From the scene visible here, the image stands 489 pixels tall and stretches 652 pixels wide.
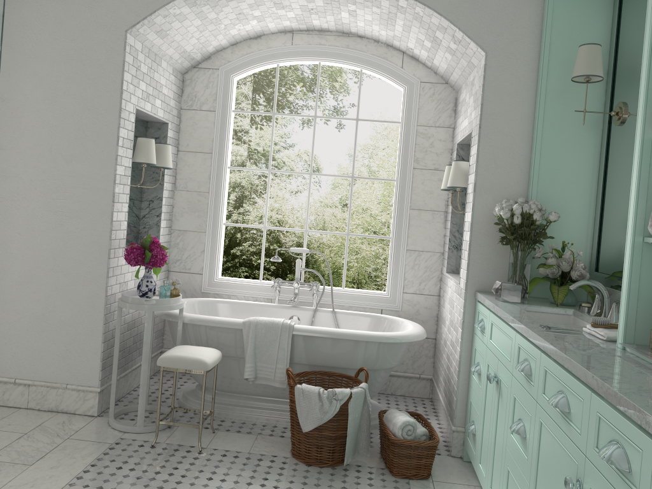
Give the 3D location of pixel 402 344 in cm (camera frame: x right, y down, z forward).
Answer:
(56, 92, 416)

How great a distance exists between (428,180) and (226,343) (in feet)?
7.38

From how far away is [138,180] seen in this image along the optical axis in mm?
4837

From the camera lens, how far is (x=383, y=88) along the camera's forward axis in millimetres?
10114

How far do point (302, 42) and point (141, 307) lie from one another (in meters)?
2.76

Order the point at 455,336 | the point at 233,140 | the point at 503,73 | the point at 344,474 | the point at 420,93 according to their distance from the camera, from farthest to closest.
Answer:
1. the point at 233,140
2. the point at 420,93
3. the point at 455,336
4. the point at 503,73
5. the point at 344,474

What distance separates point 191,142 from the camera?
5.19 meters

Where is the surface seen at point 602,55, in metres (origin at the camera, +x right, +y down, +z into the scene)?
(1.80, -1.08, 3.68)

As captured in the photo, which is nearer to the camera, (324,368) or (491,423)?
(491,423)

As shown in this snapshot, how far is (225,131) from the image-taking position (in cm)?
516

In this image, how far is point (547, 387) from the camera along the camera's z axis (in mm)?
2266

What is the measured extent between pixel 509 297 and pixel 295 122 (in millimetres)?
7410

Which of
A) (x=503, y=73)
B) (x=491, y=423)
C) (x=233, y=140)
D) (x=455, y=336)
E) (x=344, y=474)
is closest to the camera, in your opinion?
(x=491, y=423)

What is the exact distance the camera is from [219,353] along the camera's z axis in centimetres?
384

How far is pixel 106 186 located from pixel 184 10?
1408 mm

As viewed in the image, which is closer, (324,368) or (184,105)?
(324,368)

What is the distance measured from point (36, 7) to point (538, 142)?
3623 mm

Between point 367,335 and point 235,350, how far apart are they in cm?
98

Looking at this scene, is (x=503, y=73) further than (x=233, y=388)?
No

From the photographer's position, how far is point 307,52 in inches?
201

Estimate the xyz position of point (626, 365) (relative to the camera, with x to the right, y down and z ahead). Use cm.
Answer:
(105, 51, 198)

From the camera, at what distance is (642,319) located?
7.35 ft

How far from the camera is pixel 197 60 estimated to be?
5.11 m
